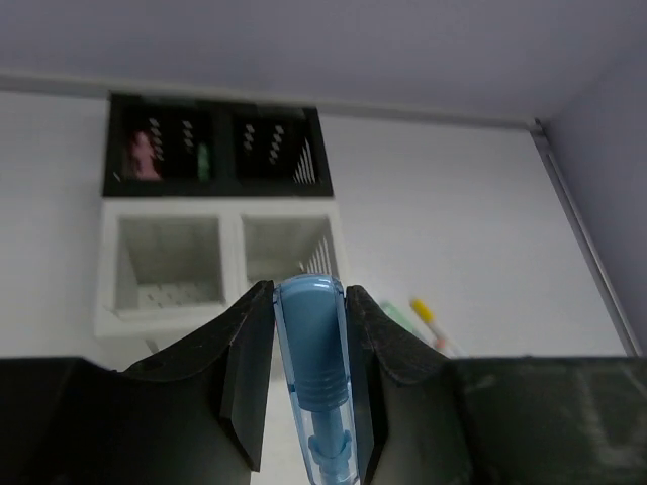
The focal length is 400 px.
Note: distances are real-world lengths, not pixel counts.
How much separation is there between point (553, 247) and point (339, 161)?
1.121 ft

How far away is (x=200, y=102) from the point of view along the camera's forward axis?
13.86 inches

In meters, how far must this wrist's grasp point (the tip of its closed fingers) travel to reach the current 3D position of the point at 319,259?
0.207

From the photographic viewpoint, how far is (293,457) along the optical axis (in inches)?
14.61

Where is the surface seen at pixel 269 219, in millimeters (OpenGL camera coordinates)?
(-48, 24, -336)

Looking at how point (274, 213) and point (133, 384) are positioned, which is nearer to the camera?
point (133, 384)

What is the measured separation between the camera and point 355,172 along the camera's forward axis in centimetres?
53.7

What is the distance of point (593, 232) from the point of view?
0.626 m

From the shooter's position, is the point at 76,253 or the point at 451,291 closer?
the point at 76,253

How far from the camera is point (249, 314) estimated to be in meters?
0.108

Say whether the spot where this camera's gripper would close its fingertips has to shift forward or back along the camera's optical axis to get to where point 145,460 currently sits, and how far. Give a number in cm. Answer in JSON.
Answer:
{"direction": "back", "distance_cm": 10.5}

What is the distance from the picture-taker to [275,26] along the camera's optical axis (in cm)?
48.9

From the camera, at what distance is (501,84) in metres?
0.638

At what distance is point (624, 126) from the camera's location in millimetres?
578

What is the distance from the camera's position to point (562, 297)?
21.42 inches

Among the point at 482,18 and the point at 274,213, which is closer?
the point at 274,213

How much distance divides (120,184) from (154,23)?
27.4 centimetres

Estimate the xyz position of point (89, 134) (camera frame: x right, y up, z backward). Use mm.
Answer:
(-275, 131, -454)

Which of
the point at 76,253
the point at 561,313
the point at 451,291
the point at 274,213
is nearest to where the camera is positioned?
the point at 274,213

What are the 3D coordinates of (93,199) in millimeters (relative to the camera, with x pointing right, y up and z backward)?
(-251, 52, -423)

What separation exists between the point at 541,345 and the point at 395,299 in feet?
0.671

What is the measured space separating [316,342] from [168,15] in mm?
476

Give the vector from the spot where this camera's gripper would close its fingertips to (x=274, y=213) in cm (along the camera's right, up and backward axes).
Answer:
(-3.8, 4.5, -18.4)

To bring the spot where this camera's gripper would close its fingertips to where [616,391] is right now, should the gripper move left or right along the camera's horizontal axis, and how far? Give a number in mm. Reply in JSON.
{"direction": "right", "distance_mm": 29}

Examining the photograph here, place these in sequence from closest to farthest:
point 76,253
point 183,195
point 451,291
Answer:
point 183,195 → point 76,253 → point 451,291

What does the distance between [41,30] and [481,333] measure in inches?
24.72

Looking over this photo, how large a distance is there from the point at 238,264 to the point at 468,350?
311 millimetres
